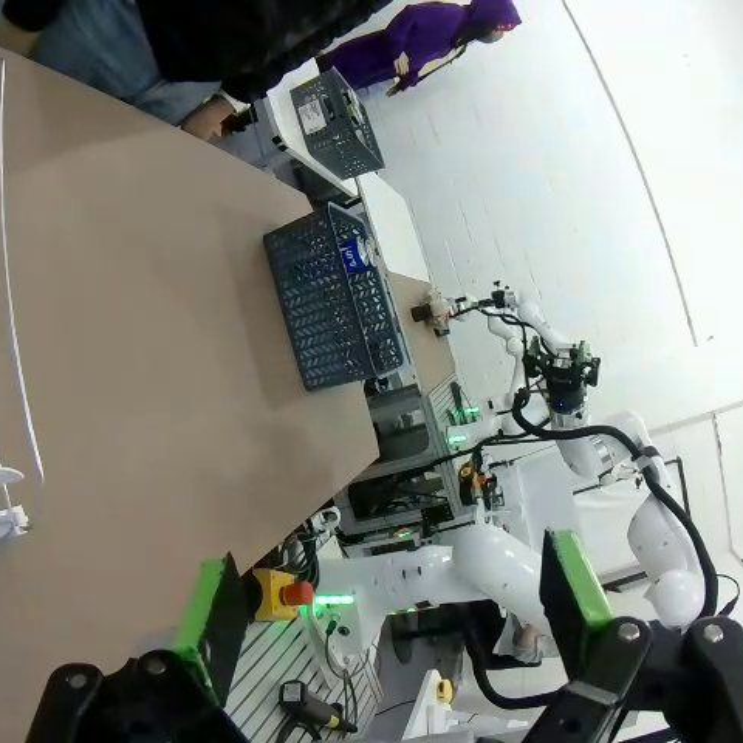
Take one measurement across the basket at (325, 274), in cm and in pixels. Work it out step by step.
Actual size: about 27.3 cm
Edge pixels: (310, 215), (356, 380)
Size in the image = sqrt((356 - 310)^2 + (380 - 215)^2) = 171 px
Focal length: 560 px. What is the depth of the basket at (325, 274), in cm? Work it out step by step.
Depth = focal length * actual size / size in the image = 560 * 27.3 / 171 = 89.4 cm
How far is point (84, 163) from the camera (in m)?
0.495
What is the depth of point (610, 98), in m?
3.918
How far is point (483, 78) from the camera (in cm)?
421.5
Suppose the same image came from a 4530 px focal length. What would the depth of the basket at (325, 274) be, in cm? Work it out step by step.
Depth = focal length * actual size / size in the image = 4530 * 27.3 / 171 = 723.2 cm
